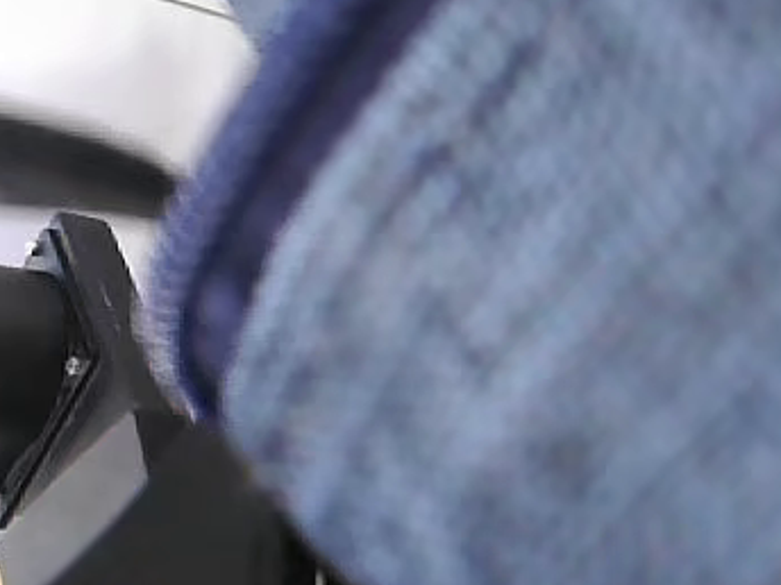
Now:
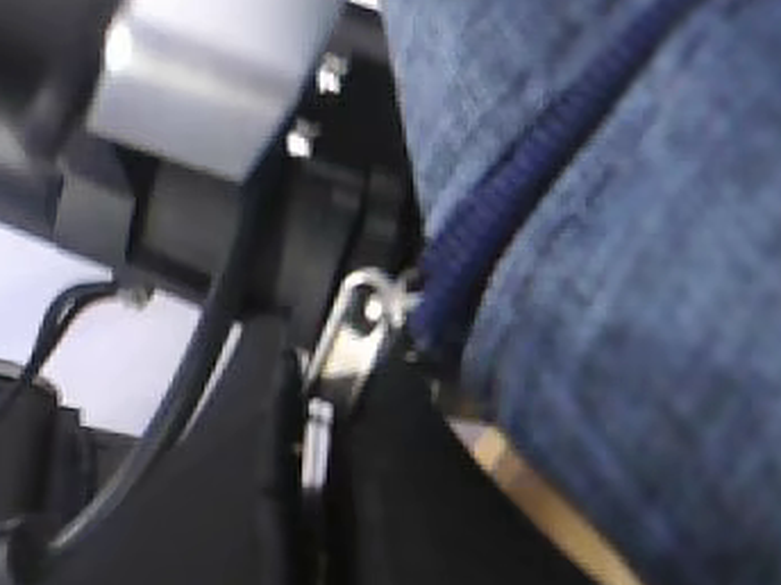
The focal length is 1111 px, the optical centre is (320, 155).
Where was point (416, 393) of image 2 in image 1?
on the gripper
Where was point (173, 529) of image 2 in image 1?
on the gripper
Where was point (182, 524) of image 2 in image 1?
on the gripper
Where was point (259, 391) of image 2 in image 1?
on the gripper
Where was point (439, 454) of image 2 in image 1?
on the gripper
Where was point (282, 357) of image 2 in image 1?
on the gripper
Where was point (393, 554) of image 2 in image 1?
on the gripper
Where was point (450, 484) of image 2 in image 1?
on the gripper
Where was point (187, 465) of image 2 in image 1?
on the gripper
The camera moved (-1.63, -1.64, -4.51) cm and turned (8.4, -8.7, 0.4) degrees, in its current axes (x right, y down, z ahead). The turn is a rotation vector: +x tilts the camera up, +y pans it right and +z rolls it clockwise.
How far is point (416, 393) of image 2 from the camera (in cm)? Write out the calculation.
Same point in image 1: it moves with the camera, so can't triangulate
Depth by eye ~ 9.8 cm
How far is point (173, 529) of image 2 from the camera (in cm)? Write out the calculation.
Same point in image 1: it moves with the camera, so can't triangulate
Depth by eye ~ 7.8 cm
